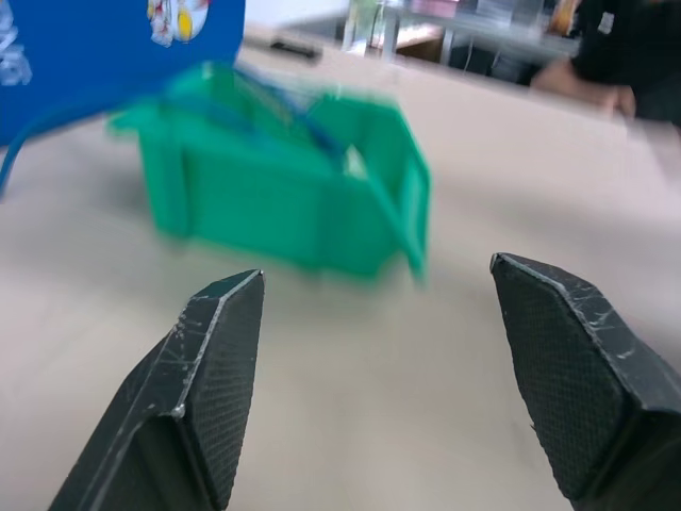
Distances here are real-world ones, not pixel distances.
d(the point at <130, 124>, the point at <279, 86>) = 112 mm
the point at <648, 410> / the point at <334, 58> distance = 730 mm
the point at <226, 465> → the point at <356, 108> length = 261 mm
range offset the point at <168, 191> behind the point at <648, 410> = 188 mm
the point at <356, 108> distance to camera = 290 mm
